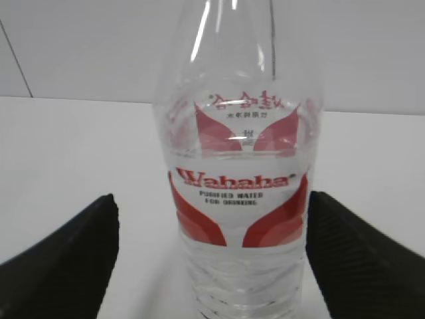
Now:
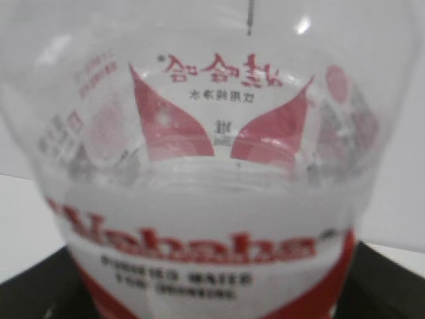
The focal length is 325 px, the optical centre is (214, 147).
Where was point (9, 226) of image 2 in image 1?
[71, 129]
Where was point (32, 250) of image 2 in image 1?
[95, 143]
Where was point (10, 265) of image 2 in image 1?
[79, 155]
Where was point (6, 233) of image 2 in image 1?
[70, 134]
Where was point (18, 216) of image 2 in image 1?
[77, 122]
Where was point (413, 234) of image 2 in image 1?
out of view
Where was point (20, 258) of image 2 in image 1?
[86, 150]
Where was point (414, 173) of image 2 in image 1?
out of view
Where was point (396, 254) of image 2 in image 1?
out of view
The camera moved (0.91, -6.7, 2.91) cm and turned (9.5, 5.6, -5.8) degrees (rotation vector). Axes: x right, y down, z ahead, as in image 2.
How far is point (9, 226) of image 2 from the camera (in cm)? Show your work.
Same point in image 1: (71, 129)
Lens distortion: small
With the camera's turn undone = (71, 129) rotated by (-9.5, -5.6, 5.8) degrees = (31, 167)
Disparity in y = 167 - 226 = -59 px
Pixels from centre = 167 - 147 = 20 px
Depth = (focal length * move down - pixels from centre * move ahead) / disparity = (325 * (-6.7) - 20 * 2.91) / (-59) = (-2177.5 - 58.2) / (-59) = -2235.7 / (-59) = 37.9 cm
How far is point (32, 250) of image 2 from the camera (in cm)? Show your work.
Same point in image 1: (95, 143)
Lens distortion: small
With the camera's turn undone = (95, 143) rotated by (-9.5, -5.6, 5.8) degrees = (55, 184)
Disparity in y = 184 - 250 = -66 px
Pixels from centre = 184 - 147 = 37 px
Depth = (focal length * move down - pixels from centre * move ahead) / disparity = (325 * (-6.7) - 37 * 2.91) / (-66) = (-2177.5 - 107.67) / (-66) = -2285.17 / (-66) = 34.6 cm
